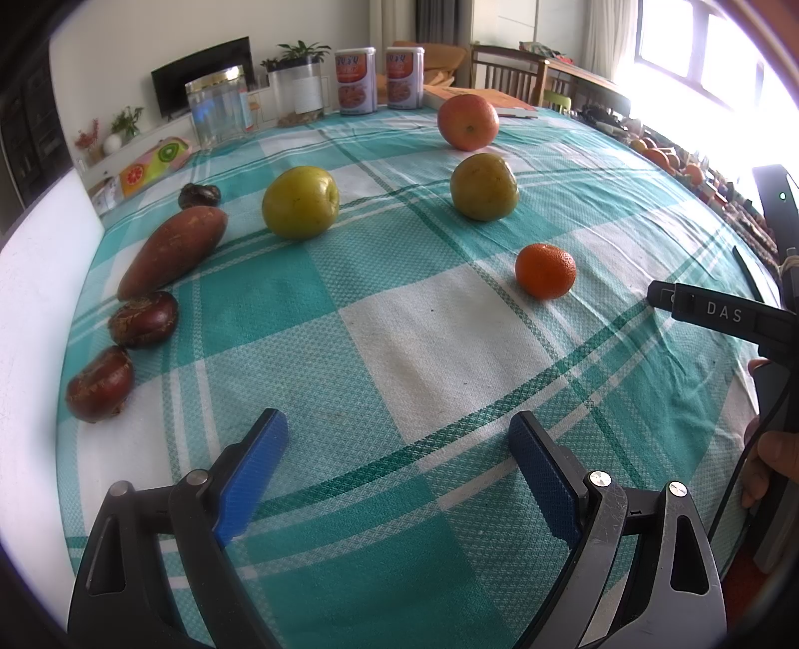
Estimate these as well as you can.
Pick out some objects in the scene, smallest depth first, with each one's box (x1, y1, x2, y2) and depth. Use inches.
1. brown chestnut: [108, 291, 178, 348]; 4.8 in
2. reddish-brown sweet potato: [117, 206, 228, 301]; 5.9 in
3. brown chestnut: [178, 183, 221, 209]; 7.9 in
4. red apple: [437, 94, 499, 151]; 10.1 in
5. clear plastic jar: [185, 66, 253, 150]; 11.4 in
6. clear plastic jar: [269, 55, 324, 127]; 12.9 in
7. red and white can: [335, 47, 378, 115]; 13.1 in
8. red and white can: [386, 47, 424, 109]; 14.1 in

